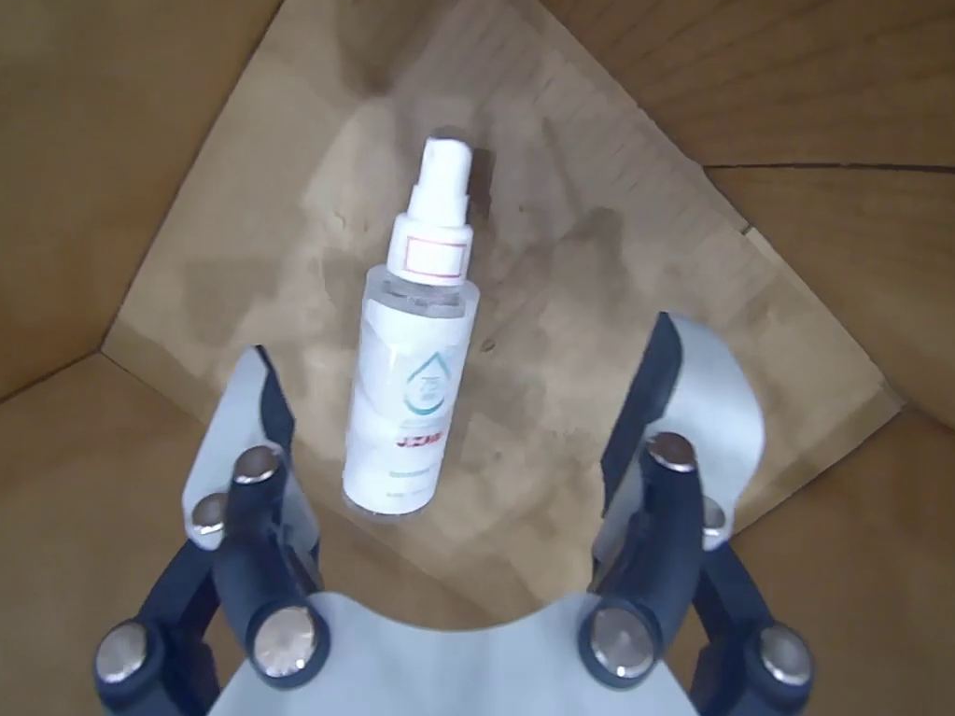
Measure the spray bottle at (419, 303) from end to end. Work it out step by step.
True size ≈ 12.3 cm
Endpoints: (385, 514), (447, 139)
Size in pixels = sqrt((447 - 385)^2 + (514 - 139)^2) = 380 px
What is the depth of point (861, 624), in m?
0.144
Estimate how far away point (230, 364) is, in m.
0.195
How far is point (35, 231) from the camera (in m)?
0.121
